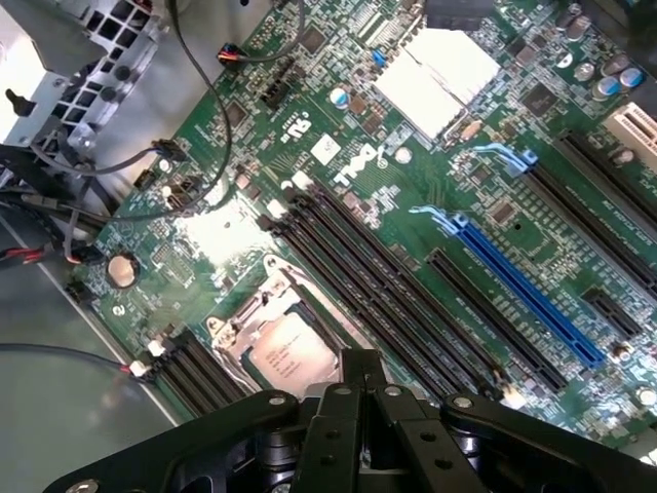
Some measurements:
Depth estimate for the spot at pixel (235, 102), please. Give it in centimeters. Answer: 22.8 cm
Which of the socket seen at (282, 344) and the spot at pixel (559, 219) is at the front, depth-wise? Answer: the spot at pixel (559, 219)
Guess how far the motherboard seen at (412, 194) is from the lens. Give it in centimeters. Answer: 20.9 cm
What's the distance to the spot at pixel (642, 292) from the camera position? Give it in centimeters. Answer: 18.6 cm
Please report the distance between the lens and the spot at pixel (269, 453). Give it in centimeters. Answer: 9.8 cm
The spot at pixel (152, 452) vs the spot at pixel (401, 192), which is nearer the lens? Answer: the spot at pixel (152, 452)
Does the spot at pixel (371, 215) fall at a range of less than 30 cm from the camera? Answer yes or no. Answer: yes
